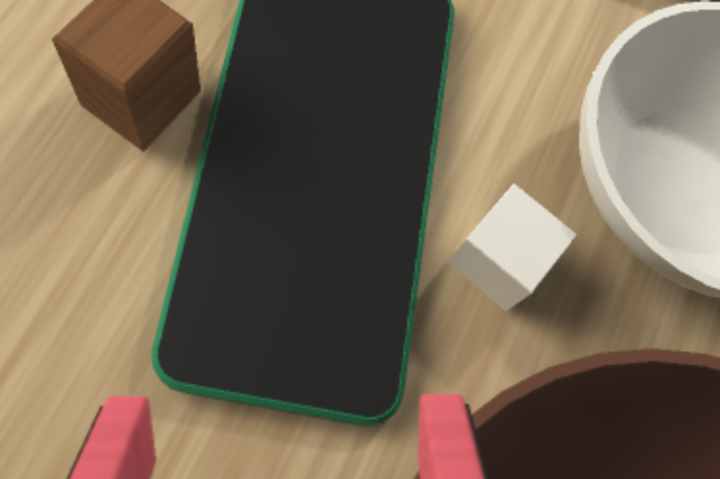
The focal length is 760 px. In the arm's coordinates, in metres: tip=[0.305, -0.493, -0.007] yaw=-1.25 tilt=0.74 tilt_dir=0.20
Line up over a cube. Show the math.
Cube: at (512, 248)
Spot straight below the gripper: (273, 450)
Error right in the image ~ 0.067 m
Error up in the image ~ 0.055 m
Image right, in the arm's axes = (cos(yaw), sin(yaw)) = (cos(-1.25), sin(-1.25)) = (0.315, -0.949)
Image up, in the arm's axes = (-sin(yaw), cos(yaw)) = (0.949, 0.315)
Move = error right * image right + error up * image up = 0.067 * (0.315, -0.949) + 0.055 * (0.949, 0.315) = (0.073, -0.046) m
Goal = tip + move = (0.305, -0.493) + (0.073, -0.046) = (0.378, -0.539) m
Distance to move = sqrt(0.073**2 + (-0.046)**2) = 0.086 m
Lined up before moving (within 0.02 m)? 0.086 >= 0.02, so no
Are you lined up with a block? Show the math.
Block: at (130, 60)
Spot straight below the gripper: (273, 450)
Error right in the image ~ -0.043 m
Error up in the image ~ 0.100 m
Image right, in the arm's axes = (cos(yaw), sin(yaw)) = (cos(-1.25), sin(-1.25)) = (0.315, -0.949)
Image up, in the arm's axes = (-sin(yaw), cos(yaw)) = (0.949, 0.315)
Move = error right * image right + error up * image up = -0.043 * (0.315, -0.949) + 0.100 * (0.949, 0.315) = (0.081, 0.072) m
Goal = tip + move = (0.305, -0.493) + (0.081, 0.072) = (0.386, -0.421) m
Distance to move = sqrt(0.081**2 + 0.072**2) = 0.108 m
Lined up (within 0.02 m)? 0.108 >= 0.02, so no
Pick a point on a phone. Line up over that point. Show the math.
Phone: at (311, 196)
Spot straight below the gripper: (273, 450)
Error right in the image ~ 0.010 m
Error up in the image ~ 0.075 m
Image right, in the arm's axes = (cos(yaw), sin(yaw)) = (cos(-1.25), sin(-1.25)) = (0.315, -0.949)
Image up, in the arm's axes = (-sin(yaw), cos(yaw)) = (0.949, 0.315)
Move = error right * image right + error up * image up = 0.010 * (0.315, -0.949) + 0.075 * (0.949, 0.315) = (0.074, 0.014) m
Goal = tip + move = (0.305, -0.493) + (0.074, 0.014) = (0.379, -0.479) m
Distance to move = sqrt(0.074**2 + 0.014**2) = 0.075 m
Lined up before moving (within 0.02 m)? 0.075 >= 0.02, so no
